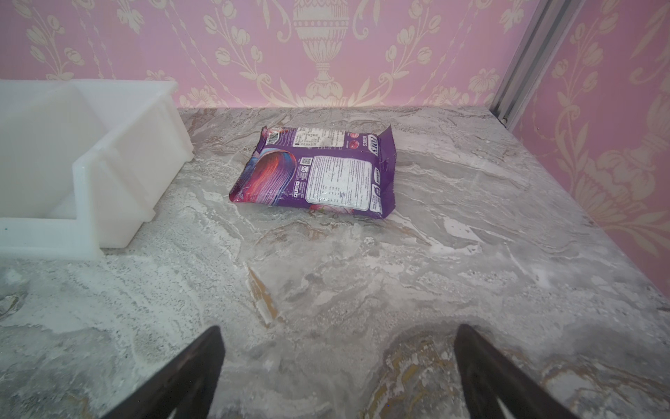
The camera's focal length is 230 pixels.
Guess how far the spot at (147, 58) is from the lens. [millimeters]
375 millimeters.
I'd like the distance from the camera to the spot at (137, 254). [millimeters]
209 millimeters.
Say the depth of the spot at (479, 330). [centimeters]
16.9 centimeters.
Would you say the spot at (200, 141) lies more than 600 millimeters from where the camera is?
No.
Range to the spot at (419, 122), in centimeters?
36.3 centimeters.
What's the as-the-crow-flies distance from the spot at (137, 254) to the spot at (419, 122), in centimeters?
37.6 centimeters.
